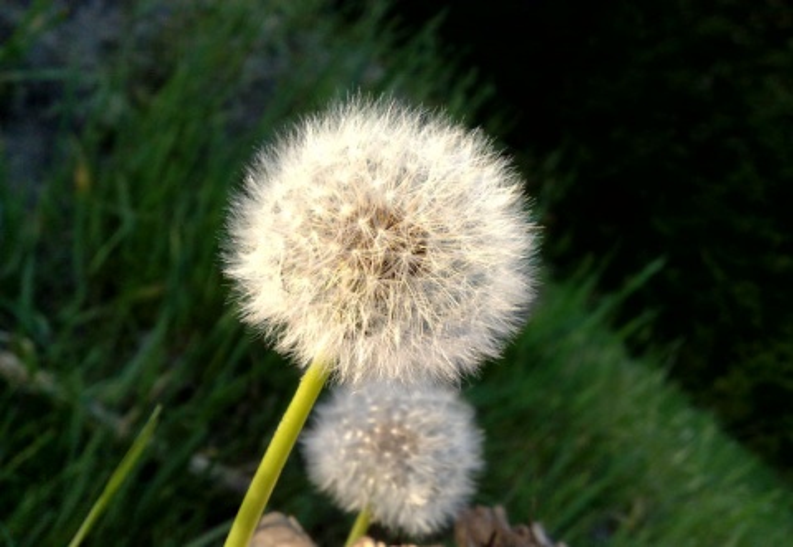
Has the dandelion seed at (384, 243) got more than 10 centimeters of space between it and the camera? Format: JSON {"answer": true}
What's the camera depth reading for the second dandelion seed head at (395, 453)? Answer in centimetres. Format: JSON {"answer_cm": 29.0}
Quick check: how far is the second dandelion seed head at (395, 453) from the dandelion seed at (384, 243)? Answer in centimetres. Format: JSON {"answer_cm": 7.4}
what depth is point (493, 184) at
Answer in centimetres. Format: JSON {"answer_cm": 24.3}
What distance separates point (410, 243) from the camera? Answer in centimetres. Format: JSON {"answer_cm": 23.0}
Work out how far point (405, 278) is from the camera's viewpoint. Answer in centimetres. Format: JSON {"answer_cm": 22.7}
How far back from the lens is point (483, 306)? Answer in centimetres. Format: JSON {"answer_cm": 23.4}
